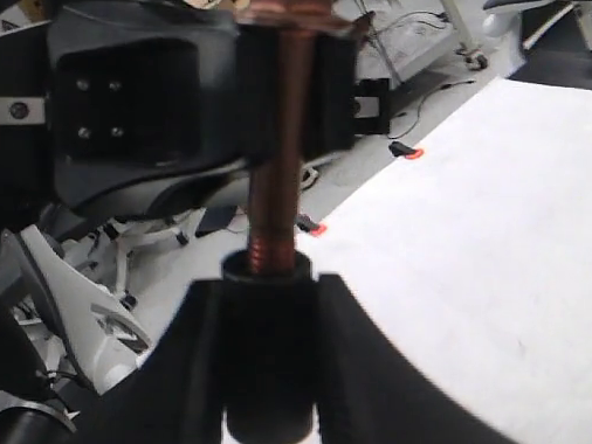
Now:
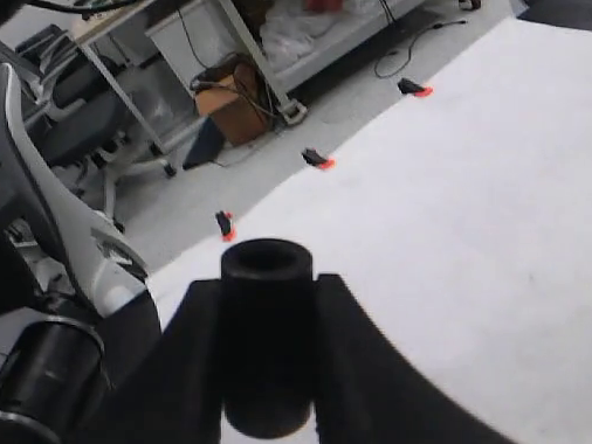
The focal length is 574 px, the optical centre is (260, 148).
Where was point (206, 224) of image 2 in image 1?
hidden
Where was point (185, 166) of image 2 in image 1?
[197, 234]
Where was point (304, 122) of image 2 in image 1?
[315, 185]
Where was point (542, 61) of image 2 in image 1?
[531, 120]
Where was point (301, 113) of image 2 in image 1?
[312, 177]
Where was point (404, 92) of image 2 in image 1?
[396, 155]
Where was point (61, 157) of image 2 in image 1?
[72, 230]
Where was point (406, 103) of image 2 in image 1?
[397, 165]
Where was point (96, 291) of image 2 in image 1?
[96, 370]
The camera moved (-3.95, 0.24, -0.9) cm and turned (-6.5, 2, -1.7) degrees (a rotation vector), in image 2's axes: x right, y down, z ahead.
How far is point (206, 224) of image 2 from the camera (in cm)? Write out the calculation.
Match in image 1: hidden, so can't triangulate
Depth by eye ≈ 241.9 cm
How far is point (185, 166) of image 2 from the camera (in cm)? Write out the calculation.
Match in image 1: (197, 234)
Lens distortion: small
With the camera's turn undone = (197, 234) rotated by (6.5, -2, 1.7) degrees = (176, 166)
Disparity in x = 176 - 185 = -9 px, too small to triangulate
Depth by eye ≈ 299.4 cm
